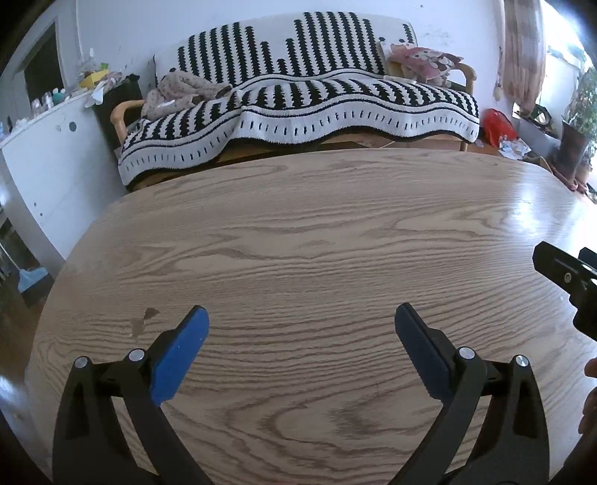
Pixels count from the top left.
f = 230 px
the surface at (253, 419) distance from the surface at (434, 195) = 318 millimetres.
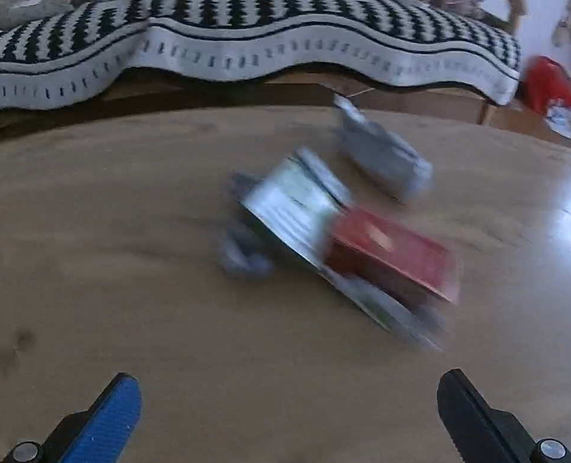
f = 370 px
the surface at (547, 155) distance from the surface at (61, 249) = 614 millimetres.
